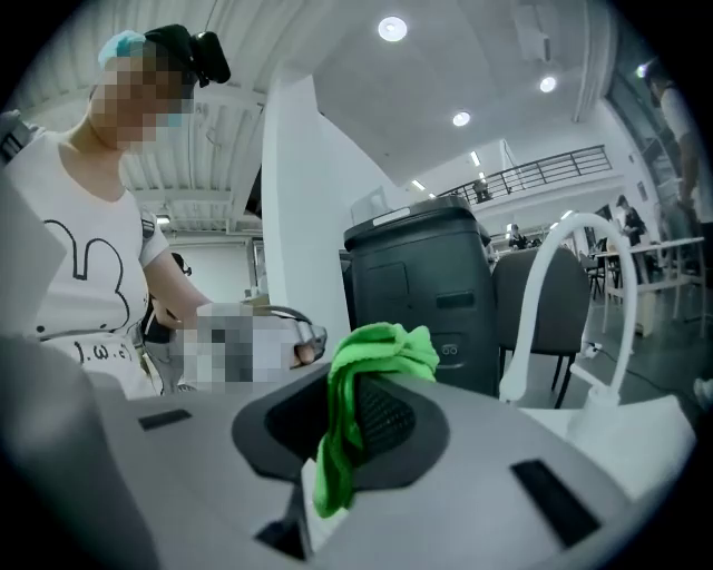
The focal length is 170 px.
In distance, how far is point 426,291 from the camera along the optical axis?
20.29 inches

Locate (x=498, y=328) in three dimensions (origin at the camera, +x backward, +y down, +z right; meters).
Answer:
(-0.469, 0.161, 0.533)

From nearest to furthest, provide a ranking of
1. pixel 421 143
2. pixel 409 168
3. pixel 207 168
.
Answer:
1. pixel 207 168
2. pixel 421 143
3. pixel 409 168

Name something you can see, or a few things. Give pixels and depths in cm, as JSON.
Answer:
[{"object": "green cloth", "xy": [372, 354], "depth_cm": 8.6}]

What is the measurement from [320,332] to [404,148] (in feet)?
18.130

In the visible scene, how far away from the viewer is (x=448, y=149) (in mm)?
3605

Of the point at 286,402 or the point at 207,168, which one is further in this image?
the point at 207,168

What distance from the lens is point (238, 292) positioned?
2869 mm

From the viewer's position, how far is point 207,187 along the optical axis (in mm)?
1796

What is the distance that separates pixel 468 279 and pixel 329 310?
47.6 centimetres

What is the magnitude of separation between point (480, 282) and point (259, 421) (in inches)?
23.58

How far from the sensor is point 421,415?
49mm

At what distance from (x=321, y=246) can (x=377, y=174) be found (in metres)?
2.854

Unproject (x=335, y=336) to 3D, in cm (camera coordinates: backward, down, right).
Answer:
(-60.7, 19.8, -4.6)

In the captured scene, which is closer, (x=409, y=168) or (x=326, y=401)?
(x=326, y=401)

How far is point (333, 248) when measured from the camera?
65.0 cm

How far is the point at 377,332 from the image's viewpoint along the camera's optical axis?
0.094 metres

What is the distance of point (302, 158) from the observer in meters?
0.591
